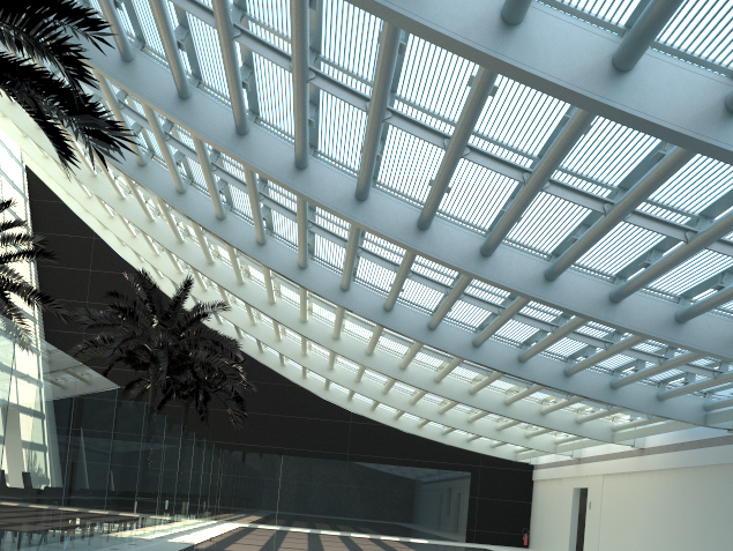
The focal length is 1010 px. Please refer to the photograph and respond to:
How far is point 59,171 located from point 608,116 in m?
27.4

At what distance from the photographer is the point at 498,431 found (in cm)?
3206

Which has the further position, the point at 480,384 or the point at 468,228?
the point at 480,384

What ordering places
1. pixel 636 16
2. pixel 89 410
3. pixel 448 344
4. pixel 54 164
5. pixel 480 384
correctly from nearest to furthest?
1. pixel 636 16
2. pixel 89 410
3. pixel 448 344
4. pixel 480 384
5. pixel 54 164

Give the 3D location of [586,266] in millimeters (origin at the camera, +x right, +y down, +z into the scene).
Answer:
(3088, -102, 14471)

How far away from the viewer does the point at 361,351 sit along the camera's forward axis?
26.3 m

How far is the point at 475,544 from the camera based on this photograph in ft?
119

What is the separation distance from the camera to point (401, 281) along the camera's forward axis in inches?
694

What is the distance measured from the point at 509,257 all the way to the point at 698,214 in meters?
3.32

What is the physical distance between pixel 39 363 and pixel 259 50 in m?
4.32

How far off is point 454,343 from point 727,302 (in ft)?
26.0

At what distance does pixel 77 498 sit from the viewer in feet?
45.1

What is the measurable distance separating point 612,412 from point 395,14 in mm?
16555

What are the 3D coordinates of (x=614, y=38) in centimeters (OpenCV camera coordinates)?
(196, -184, 851)

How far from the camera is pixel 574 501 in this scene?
32395 mm

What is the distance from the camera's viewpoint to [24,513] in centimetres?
1116

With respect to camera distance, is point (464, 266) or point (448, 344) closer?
point (464, 266)

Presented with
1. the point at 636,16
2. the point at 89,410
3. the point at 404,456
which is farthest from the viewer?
the point at 404,456

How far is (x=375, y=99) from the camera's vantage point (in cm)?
1102

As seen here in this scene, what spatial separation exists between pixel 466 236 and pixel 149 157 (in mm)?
8729

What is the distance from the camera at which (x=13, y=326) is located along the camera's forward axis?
34.2ft

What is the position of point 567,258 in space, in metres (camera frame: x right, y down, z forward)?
(2.57, -0.20, 13.22)

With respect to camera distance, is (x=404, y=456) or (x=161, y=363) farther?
(x=404, y=456)
